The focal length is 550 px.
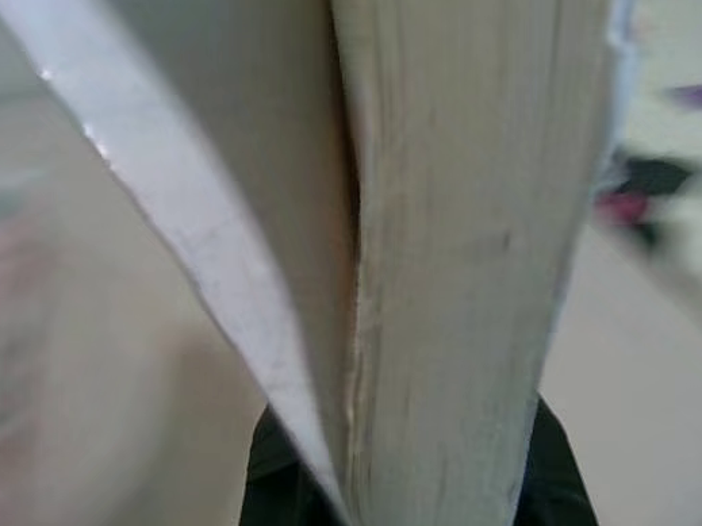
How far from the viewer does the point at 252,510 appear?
0.068 metres

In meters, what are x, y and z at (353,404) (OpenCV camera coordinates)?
(0.000, 0.016, 0.061)

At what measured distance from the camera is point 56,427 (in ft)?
1.451

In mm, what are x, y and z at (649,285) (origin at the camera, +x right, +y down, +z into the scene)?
(300, 23, 552)

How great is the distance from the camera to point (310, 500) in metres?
0.065

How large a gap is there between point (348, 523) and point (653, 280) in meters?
0.581

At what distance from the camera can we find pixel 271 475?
0.228ft

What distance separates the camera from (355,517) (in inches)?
2.44

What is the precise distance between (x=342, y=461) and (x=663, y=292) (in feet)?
1.889

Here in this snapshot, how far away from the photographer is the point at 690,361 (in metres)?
0.497

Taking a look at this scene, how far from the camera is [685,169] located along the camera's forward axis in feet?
1.982

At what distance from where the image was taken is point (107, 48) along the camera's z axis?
0.045m

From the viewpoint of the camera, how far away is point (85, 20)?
4.3 centimetres

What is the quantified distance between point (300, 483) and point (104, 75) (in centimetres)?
5.0

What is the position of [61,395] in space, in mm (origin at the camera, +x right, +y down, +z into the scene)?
(-247, 114, 461)

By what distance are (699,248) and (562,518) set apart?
0.586m
